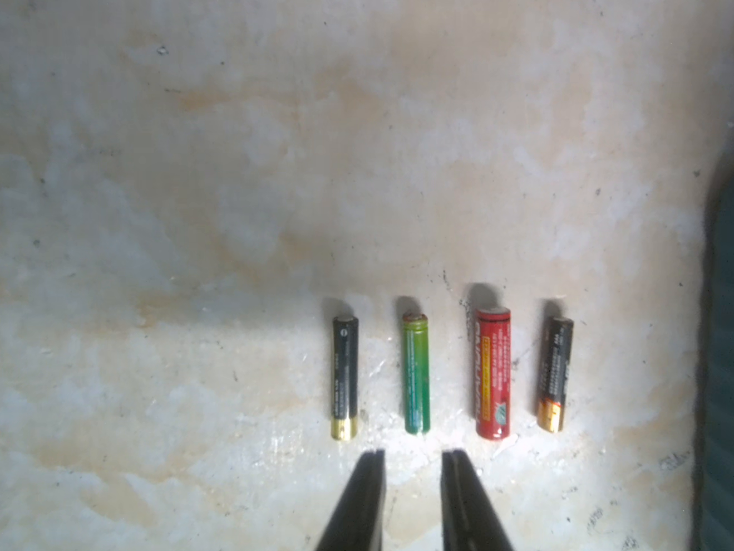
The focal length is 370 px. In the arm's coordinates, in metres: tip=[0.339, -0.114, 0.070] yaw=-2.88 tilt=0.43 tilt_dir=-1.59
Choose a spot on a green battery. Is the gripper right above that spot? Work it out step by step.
Green battery: at (415, 323)
Where the gripper would land: (407, 391)
Gap right in the image ≈ 0.002 m
Gap up in the image ≈ 0.024 m
Image right, in the arm's axes = (cos(yaw), sin(yaw)) = (cos(-2.88), sin(-2.88)) = (-0.966, -0.259)
Image up, in the arm's axes = (-sin(yaw), cos(yaw)) = (0.259, -0.966)
Move = gap right × image right + gap up × image up = 0.002 × (-0.966, -0.259) + 0.024 × (0.259, -0.966) = (0.004, -0.024) m
New position = tip + move = (0.339, -0.114) + (0.004, -0.024) = (0.343, -0.138) m
Distance to move = √(0.004² + (-0.024)²) = 0.024 m
Lined up (within 0.02 m)? 0.024 ≥ 0.02, so no
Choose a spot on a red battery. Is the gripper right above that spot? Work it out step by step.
Red battery: at (493, 319)
Where the gripper would land: (407, 391)
Gap right in the image ≈ 0.032 m
Gap up in the image ≈ 0.026 m
Image right, in the arm's axes = (cos(yaw), sin(yaw)) = (cos(-2.88), sin(-2.88)) = (-0.966, -0.259)
Image up, in the arm's axes = (-sin(yaw), cos(yaw)) = (0.259, -0.966)
Move = gap right × image right + gap up × image up = 0.032 × (-0.966, -0.259) + 0.026 × (0.259, -0.966) = (-0.024, -0.033) m
New position = tip + move = (0.339, -0.114) + (-0.024, -0.033) = (0.315, -0.147) m
Distance to move = √((-0.024)² + (-0.033)²) = 0.041 m
Lined up (within 0.02 m)? 0.041 ≥ 0.02, so no
